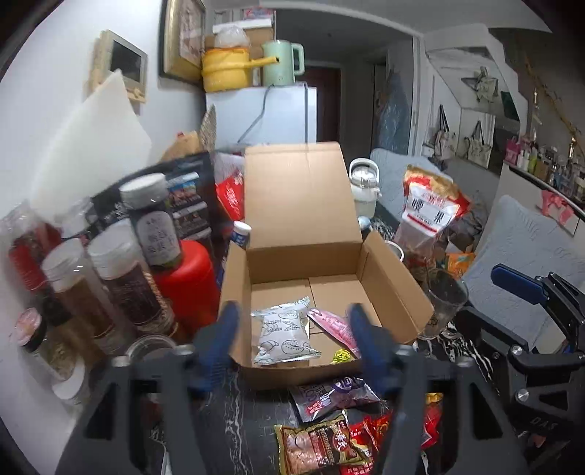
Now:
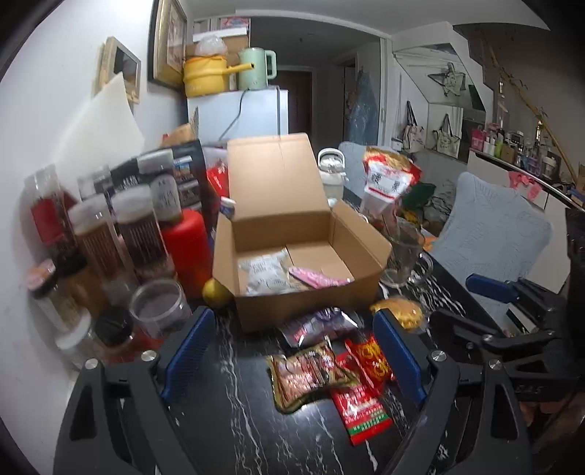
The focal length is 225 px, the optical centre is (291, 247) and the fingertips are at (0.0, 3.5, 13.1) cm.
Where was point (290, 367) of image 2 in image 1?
[299, 442]
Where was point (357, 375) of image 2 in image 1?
[369, 451]
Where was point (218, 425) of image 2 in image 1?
out of view
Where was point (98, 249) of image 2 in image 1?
[81, 307]
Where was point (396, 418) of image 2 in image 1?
out of view
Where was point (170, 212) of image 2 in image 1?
[166, 256]
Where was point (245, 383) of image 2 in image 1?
[250, 447]
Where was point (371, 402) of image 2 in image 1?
out of view
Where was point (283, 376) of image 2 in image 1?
[291, 451]
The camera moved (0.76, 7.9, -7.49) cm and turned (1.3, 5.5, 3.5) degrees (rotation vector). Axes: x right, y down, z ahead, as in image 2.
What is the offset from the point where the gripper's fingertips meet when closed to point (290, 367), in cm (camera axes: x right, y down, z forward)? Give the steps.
In image 1: (299, 442)
Lens distortion: too large to triangulate
Depth by eye ≈ 25.9 cm
Right of the camera ≈ -0.1 cm
Down from the camera ≈ 15.3 cm
Offset = (right, down, depth) - fingertips = (-0.1, 15.3, 25.9) - (0.0, 3.5, 13.1) = (-0.1, 11.8, 12.8) cm
Between the fingers? no
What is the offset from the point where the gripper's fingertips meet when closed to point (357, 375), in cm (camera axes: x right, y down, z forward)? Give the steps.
In image 1: (369, 451)
Lens distortion: too large to triangulate
Depth by eye ≈ 26.3 cm
Right of the camera ≈ 9.1 cm
Down from the camera ≈ 17.7 cm
Offset = (right, down, depth) - fingertips = (9.1, 17.7, 26.3) - (0.0, 3.5, 13.1) = (9.1, 14.2, 13.2) cm
Between the fingers? no
